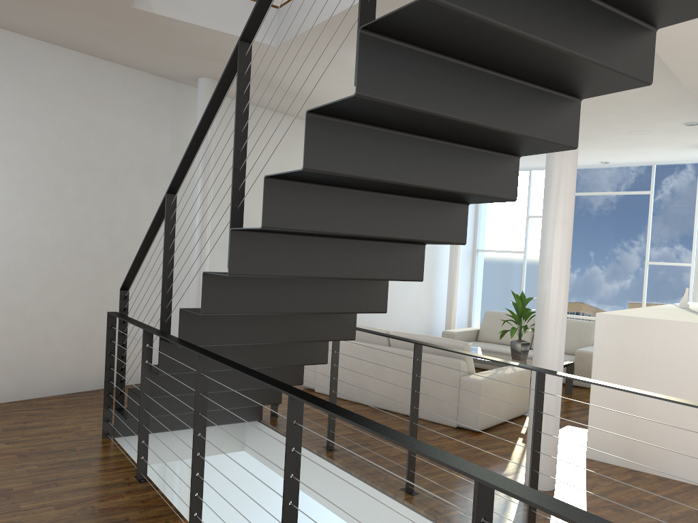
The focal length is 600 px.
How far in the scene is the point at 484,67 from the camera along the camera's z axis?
1755mm

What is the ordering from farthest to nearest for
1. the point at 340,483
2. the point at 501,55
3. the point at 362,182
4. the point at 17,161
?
the point at 17,161, the point at 340,483, the point at 362,182, the point at 501,55

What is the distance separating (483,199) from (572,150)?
3.05 ft

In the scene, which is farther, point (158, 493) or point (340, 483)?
point (340, 483)

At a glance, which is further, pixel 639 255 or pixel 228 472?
pixel 639 255

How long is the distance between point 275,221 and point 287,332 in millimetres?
996

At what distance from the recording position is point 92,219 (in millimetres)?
4359

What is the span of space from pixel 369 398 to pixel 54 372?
7.29ft

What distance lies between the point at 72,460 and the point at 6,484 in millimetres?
362

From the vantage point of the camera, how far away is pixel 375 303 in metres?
2.83

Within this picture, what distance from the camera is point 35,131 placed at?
4019 mm

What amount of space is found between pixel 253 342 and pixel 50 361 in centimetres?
220

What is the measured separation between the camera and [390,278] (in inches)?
101

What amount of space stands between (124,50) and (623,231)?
6.13 meters

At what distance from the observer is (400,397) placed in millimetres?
4246

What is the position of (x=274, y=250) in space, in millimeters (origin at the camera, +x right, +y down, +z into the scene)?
(-277, -100, 2241)

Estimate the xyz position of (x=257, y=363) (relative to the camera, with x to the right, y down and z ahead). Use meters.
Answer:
(-0.46, 0.43, 3.04)

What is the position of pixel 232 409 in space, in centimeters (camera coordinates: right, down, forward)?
(-73, 83, 379)

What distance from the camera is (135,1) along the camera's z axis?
3366 millimetres

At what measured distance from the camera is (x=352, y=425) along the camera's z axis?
3.89 metres

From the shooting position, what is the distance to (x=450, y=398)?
399cm

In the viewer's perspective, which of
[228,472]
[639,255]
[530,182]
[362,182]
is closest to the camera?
[362,182]

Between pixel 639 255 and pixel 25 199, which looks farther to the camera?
pixel 639 255
